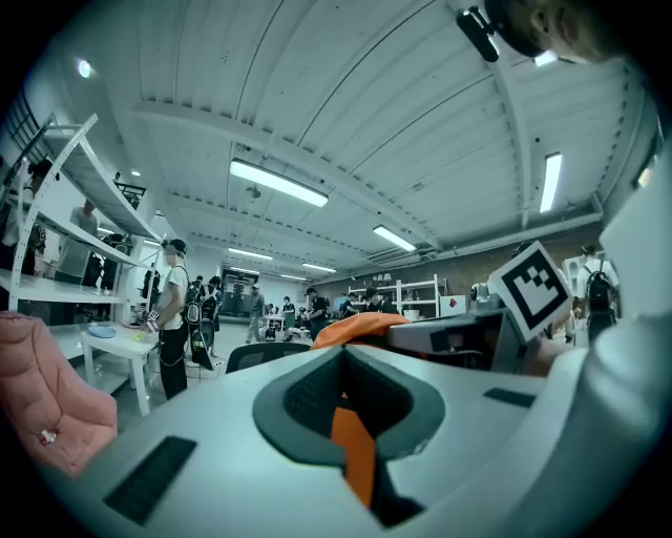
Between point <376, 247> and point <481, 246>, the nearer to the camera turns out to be point <481, 246>.
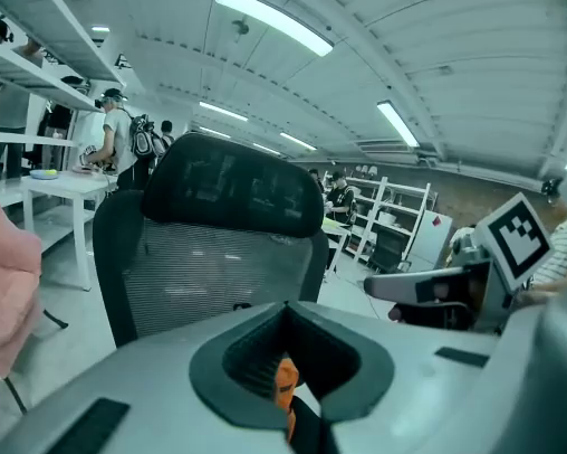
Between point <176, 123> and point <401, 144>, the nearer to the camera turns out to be point <401, 144>.
